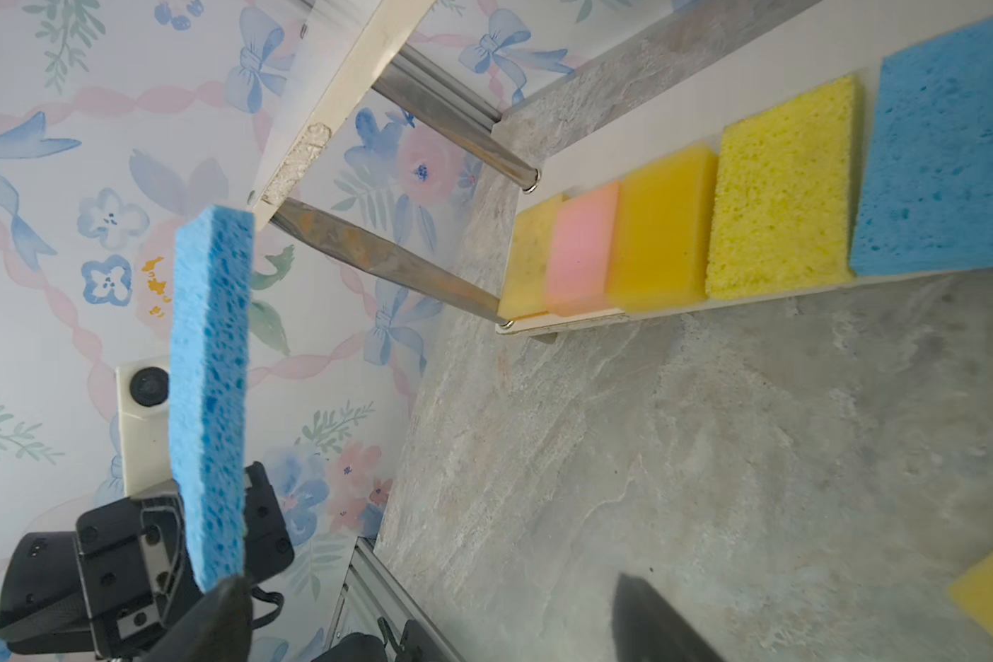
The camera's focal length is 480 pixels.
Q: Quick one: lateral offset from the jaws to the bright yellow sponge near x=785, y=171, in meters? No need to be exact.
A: 0.23m right
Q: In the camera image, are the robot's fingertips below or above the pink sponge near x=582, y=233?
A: below
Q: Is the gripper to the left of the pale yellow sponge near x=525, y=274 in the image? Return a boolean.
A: true
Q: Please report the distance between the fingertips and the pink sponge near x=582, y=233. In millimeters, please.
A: 376mm
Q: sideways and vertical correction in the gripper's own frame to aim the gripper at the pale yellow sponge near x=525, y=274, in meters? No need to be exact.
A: 0.10m right, 0.08m down
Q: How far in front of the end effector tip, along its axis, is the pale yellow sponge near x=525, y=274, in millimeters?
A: 394mm
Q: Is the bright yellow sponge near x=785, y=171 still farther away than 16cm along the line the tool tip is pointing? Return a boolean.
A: true
